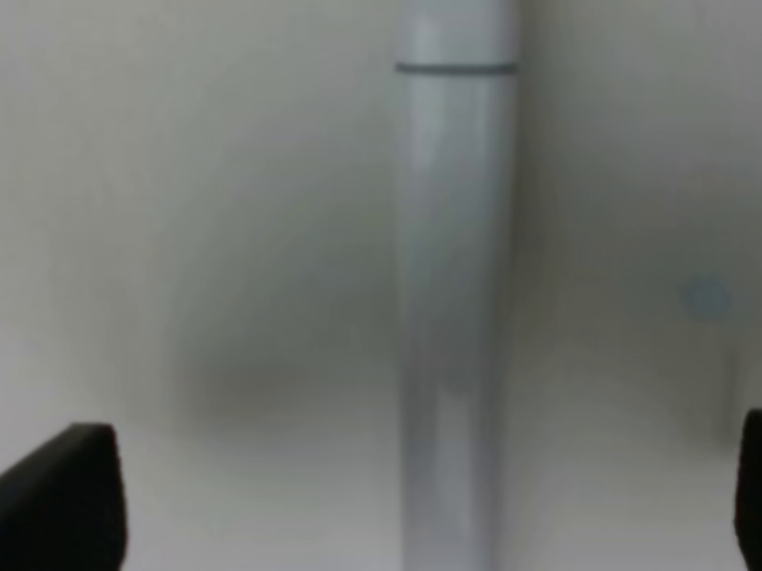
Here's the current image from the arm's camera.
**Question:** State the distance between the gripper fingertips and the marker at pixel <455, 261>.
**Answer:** About 0.030 metres

